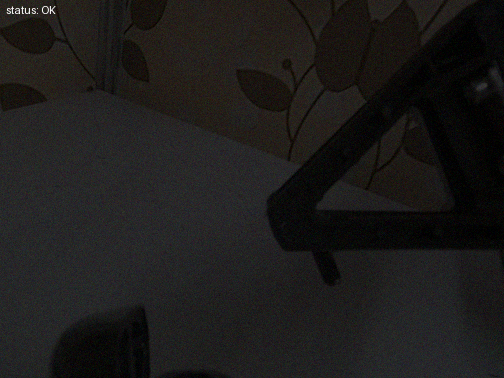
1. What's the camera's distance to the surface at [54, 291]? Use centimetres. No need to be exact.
33
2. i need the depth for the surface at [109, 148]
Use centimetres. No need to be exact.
58
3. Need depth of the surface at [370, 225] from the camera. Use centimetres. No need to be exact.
14
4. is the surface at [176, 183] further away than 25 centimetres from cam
Yes
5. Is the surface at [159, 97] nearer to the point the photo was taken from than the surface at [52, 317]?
No
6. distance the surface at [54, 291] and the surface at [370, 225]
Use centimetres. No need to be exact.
28
